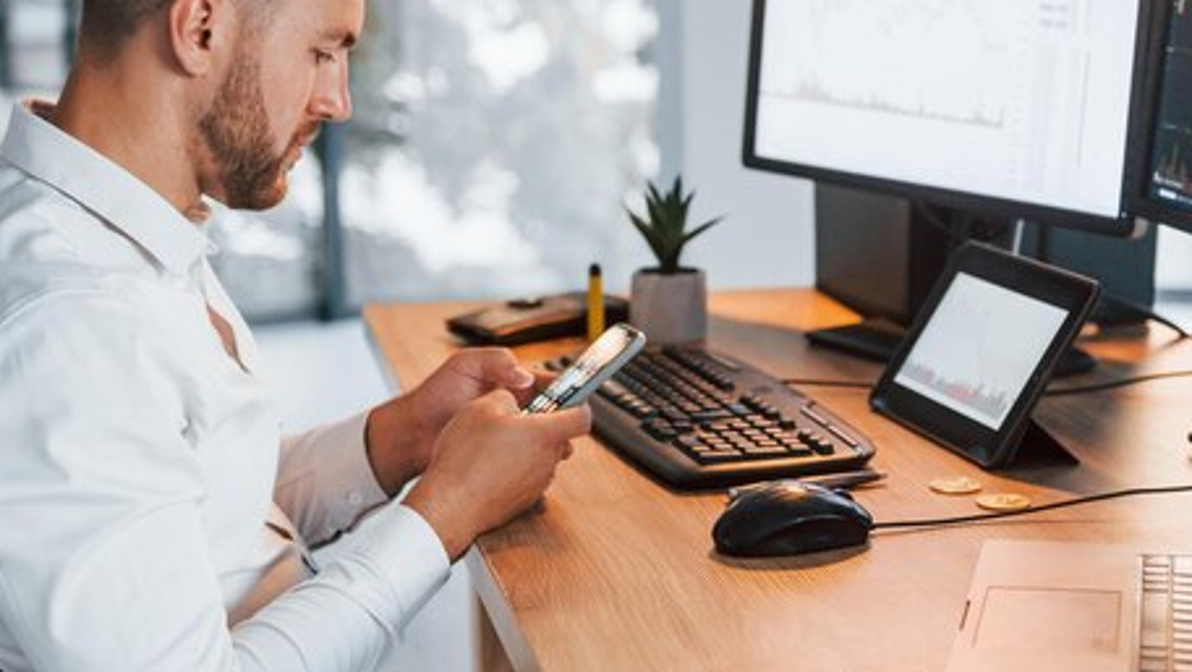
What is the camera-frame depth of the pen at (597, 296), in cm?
221.9
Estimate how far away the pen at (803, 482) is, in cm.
163.5
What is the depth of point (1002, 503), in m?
1.58
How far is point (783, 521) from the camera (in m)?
1.46
